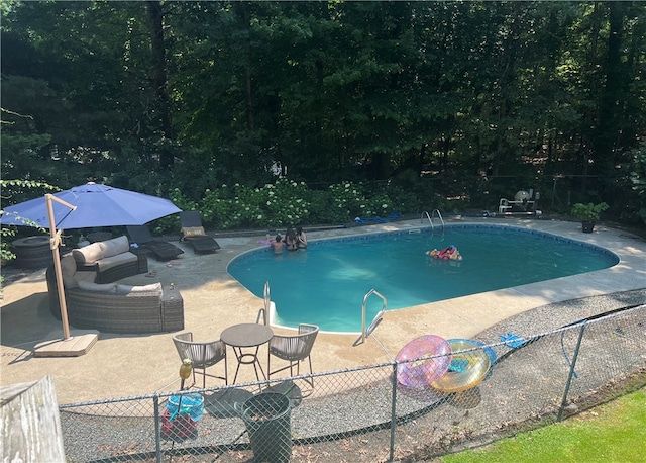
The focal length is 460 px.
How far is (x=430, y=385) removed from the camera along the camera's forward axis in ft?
19.5

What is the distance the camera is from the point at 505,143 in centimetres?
1942

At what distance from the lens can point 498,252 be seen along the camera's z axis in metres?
14.4

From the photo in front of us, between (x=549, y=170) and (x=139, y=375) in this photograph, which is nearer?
(x=139, y=375)

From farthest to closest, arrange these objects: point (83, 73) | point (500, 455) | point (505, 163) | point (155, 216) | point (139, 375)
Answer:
1. point (505, 163)
2. point (83, 73)
3. point (155, 216)
4. point (139, 375)
5. point (500, 455)

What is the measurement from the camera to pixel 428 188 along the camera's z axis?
18.8 metres

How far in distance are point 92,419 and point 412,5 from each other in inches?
702

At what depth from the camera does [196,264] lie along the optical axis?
11.4 m

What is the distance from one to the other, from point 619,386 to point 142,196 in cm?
822

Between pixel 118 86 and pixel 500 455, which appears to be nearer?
pixel 500 455

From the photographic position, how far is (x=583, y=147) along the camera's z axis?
20859mm

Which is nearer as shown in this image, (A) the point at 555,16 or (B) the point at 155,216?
(B) the point at 155,216

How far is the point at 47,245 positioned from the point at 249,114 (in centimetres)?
989

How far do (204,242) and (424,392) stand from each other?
8.24 m

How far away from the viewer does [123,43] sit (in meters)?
17.4

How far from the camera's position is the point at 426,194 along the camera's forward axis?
18688 millimetres

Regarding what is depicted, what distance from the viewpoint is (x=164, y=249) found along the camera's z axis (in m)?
11.8

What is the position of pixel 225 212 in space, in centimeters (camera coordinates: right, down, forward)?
(-310, -59, 1477)

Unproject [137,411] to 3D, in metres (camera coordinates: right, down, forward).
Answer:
(-2.20, 2.14, 5.50)

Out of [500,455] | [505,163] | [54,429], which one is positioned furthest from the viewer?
[505,163]

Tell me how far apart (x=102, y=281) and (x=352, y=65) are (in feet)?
38.5

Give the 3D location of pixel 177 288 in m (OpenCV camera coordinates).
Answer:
(-3.06, 1.20, 9.72)

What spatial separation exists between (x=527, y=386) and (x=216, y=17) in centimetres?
1539
